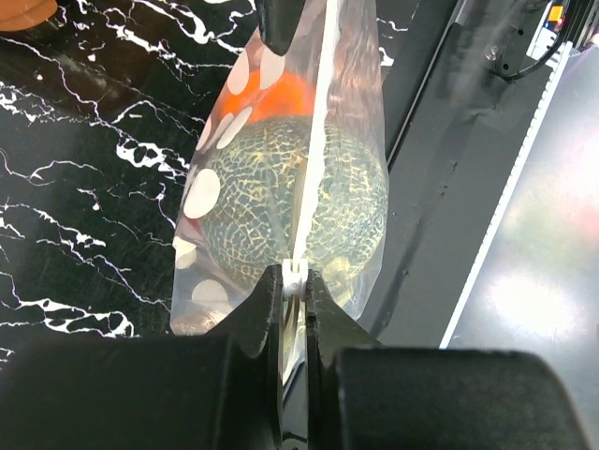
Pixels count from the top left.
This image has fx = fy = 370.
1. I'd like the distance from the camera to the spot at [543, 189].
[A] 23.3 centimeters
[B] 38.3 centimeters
[B] 38.3 centimeters
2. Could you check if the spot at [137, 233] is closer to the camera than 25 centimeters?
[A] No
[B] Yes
[A] No
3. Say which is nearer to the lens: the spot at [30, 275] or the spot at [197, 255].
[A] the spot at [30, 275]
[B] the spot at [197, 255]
[B] the spot at [197, 255]
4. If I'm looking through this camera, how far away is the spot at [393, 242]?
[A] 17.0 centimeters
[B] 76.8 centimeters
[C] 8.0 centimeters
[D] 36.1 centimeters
[D] 36.1 centimeters
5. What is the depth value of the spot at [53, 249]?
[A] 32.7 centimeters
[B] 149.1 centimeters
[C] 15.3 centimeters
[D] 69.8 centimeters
[A] 32.7 centimeters
